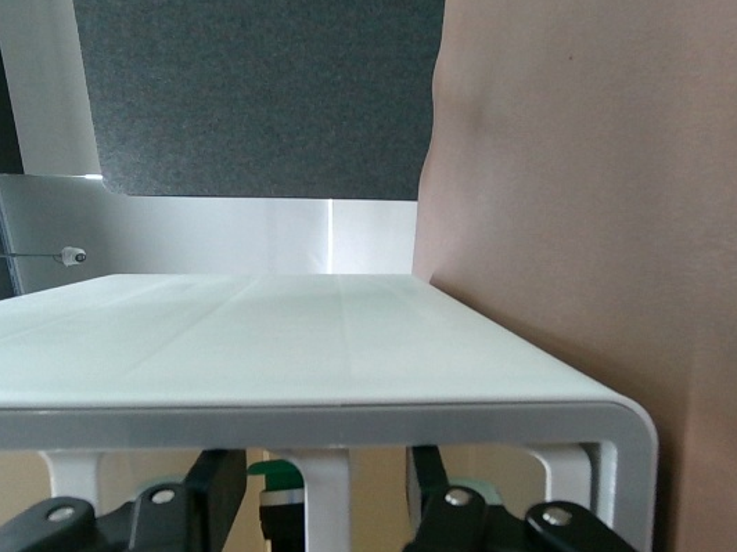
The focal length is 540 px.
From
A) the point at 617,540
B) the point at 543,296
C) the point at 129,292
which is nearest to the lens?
the point at 617,540

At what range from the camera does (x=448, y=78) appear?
426mm

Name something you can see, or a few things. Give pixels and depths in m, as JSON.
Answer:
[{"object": "green-capped button", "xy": [274, 483], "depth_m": 0.223}]

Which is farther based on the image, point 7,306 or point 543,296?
point 7,306

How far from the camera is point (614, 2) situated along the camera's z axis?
0.584ft

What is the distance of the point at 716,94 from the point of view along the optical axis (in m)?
0.130

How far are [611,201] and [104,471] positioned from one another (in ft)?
0.567

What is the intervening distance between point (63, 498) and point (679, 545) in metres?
0.150

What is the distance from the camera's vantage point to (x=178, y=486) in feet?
0.392

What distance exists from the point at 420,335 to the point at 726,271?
0.110 metres

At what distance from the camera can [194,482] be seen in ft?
0.405

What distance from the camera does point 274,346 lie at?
193mm

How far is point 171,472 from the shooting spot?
0.510 ft

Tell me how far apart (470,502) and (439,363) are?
58 mm

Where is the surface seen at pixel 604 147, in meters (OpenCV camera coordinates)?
(0.080, -0.044, 0.183)

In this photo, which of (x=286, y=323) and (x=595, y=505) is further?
(x=286, y=323)

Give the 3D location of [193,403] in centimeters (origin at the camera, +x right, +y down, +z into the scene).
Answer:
(-4.3, 3.1, 13.2)

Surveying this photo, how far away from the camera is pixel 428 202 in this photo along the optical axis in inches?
19.87
